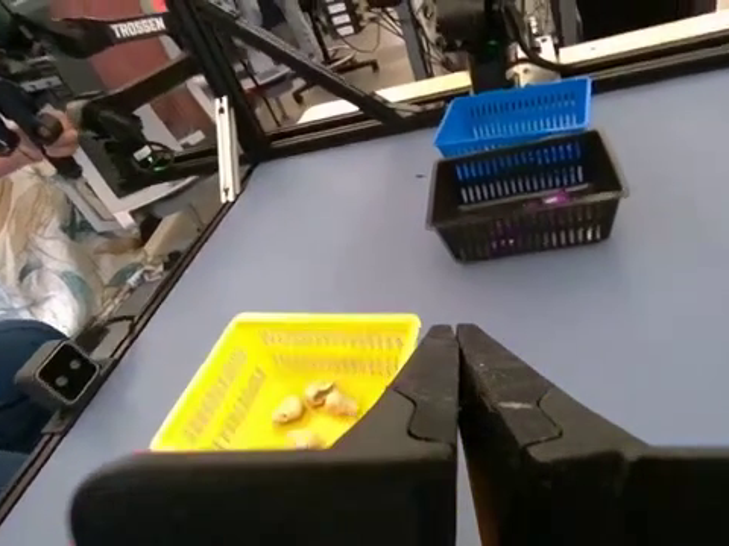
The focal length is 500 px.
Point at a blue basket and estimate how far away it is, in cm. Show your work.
Location: (512, 116)
Edge pixels: (438, 130), (590, 101)
Size in the image = sqrt((590 - 438)^2 + (130 - 101)^2) = 155 px
True size: about 15.8 cm
Depth = focal length * true size / size in the image = 500 * 15.8 / 155 = 51.0 cm
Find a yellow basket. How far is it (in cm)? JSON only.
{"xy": [278, 351], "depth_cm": 37.9}
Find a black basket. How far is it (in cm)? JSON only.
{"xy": [545, 173], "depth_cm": 46.6}
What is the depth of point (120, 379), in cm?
45.7
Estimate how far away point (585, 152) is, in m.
0.449
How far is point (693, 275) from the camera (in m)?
0.362
